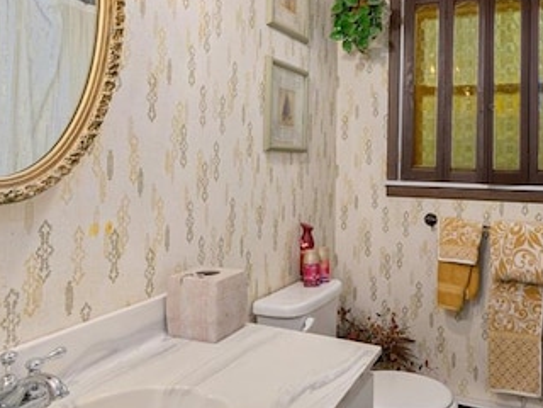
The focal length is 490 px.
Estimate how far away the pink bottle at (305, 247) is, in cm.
215.8
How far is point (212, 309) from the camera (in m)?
1.291
